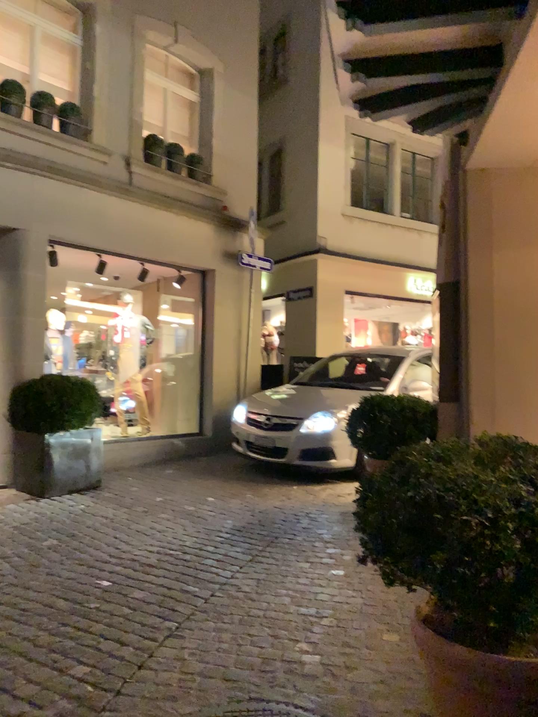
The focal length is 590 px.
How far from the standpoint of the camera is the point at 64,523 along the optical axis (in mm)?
4582

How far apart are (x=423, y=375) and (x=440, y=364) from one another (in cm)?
25

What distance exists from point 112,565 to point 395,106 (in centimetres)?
345

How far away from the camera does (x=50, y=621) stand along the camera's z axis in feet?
9.53

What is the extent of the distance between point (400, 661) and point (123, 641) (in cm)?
124

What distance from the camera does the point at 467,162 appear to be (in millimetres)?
4527

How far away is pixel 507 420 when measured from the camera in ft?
14.8

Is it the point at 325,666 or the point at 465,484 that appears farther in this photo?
the point at 325,666

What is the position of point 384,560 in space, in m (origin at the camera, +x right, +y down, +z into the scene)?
(0.37, 0.67, 1.91)

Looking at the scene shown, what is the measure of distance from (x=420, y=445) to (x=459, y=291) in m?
2.99

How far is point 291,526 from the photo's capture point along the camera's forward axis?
454cm

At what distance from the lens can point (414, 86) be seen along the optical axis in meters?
3.55

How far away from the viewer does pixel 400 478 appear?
6.82 ft

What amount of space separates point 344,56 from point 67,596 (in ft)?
11.0

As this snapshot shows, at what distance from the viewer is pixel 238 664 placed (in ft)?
8.30

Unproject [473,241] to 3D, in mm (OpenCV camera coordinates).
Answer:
(1628, -870, 4703)

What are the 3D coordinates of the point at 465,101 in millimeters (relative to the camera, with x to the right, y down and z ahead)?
(1209, -1532, 3641)

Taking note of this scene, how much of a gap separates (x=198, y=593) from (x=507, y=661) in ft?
6.48

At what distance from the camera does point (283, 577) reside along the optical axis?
352 centimetres
